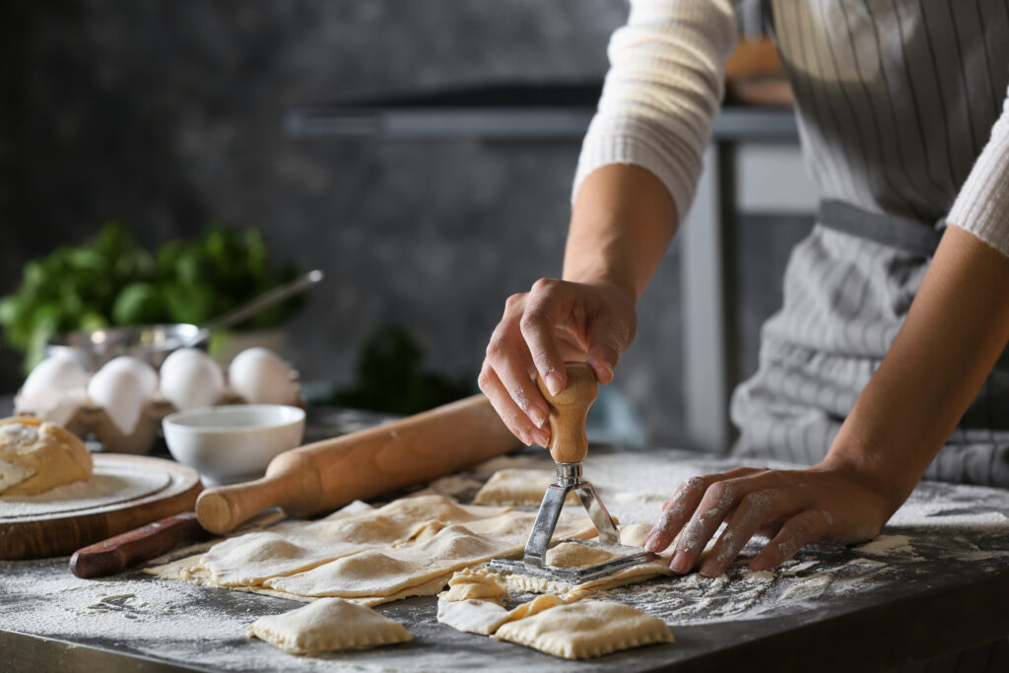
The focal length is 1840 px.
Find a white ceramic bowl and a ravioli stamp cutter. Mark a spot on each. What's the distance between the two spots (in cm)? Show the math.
White ceramic bowl: at (233, 438), depth ≈ 138.9 cm
Ravioli stamp cutter: at (568, 484), depth ≈ 119.6 cm
Gap across the image ≈ 24.7 cm
Depth gap = 138.9 − 119.6 = 19.3 cm
Distance = √(gap across the image² + depth gap²) = √(24.7² + 19.3²) = 31.3 cm
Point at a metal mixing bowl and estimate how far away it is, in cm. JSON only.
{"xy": [126, 343], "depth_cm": 167.5}
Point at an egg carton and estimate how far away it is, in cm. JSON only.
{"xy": [145, 423], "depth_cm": 149.4}
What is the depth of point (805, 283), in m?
1.528
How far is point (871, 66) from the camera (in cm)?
143.9
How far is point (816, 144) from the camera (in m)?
1.520
